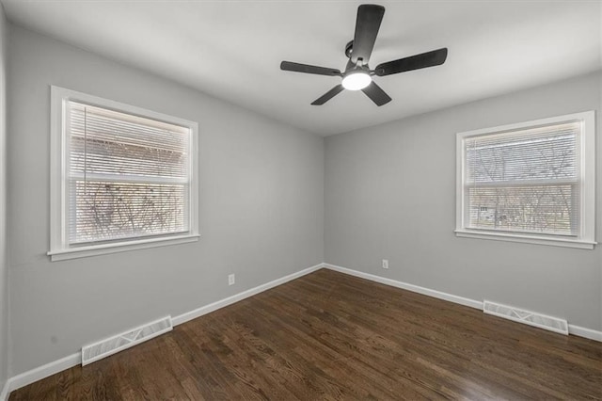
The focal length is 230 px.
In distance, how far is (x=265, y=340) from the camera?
2.18 metres

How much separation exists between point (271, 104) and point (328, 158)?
1.71 m

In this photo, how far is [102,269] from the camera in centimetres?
197

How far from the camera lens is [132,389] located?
5.32 ft

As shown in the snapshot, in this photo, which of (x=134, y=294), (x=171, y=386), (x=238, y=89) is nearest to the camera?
(x=171, y=386)

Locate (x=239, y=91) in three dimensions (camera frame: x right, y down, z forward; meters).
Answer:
(-0.70, -1.24, 2.61)

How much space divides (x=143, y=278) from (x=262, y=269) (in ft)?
4.95

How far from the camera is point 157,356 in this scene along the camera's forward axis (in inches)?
76.9

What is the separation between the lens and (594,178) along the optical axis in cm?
217

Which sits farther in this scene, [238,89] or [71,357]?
[238,89]

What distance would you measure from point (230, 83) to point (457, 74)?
89.3 inches

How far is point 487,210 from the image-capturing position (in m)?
2.77

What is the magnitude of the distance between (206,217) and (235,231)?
17.5 inches

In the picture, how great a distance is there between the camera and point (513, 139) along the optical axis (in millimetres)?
2590

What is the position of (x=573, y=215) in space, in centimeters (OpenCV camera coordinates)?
(273, 15, 230)

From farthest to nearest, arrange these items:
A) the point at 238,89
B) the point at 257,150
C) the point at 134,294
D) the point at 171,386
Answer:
the point at 257,150
the point at 238,89
the point at 134,294
the point at 171,386

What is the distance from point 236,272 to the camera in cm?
299

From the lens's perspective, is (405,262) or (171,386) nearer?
(171,386)

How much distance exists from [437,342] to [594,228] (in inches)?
72.5

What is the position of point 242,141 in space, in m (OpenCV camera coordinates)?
(-0.78, -0.78, 3.04)

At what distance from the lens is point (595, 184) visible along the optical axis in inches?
85.4

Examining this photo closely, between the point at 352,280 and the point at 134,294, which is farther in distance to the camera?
the point at 352,280

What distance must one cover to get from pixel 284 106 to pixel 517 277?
3389mm
